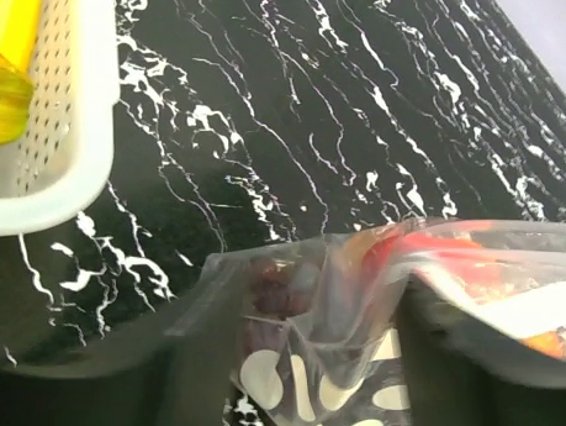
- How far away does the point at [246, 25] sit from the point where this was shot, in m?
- Looks like 0.429 m.
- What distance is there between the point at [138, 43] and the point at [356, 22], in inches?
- Estimated: 9.8 in.
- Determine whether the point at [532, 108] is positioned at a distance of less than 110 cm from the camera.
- Yes
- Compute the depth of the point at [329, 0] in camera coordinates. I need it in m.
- The point at [329, 0] sits about 0.506 m away.
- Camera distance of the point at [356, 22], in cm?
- Depth: 51.0 cm.
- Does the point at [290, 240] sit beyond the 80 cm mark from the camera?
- No
